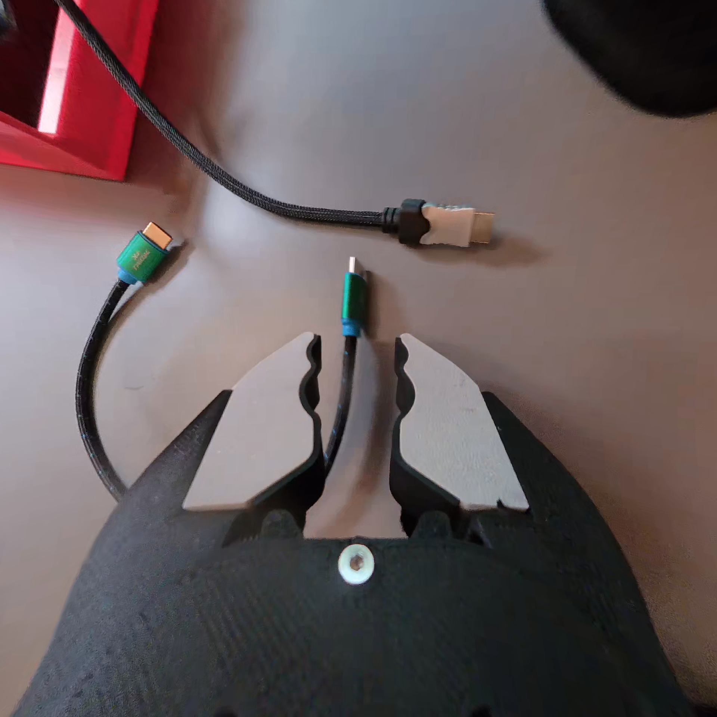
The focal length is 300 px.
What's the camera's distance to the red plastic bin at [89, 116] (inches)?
6.6 in.
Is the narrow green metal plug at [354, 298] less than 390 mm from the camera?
Yes.
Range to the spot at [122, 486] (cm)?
20.7 cm.
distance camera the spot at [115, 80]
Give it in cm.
17.7 cm.
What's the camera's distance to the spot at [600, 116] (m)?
0.152 m.
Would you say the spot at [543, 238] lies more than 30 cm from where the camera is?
No.
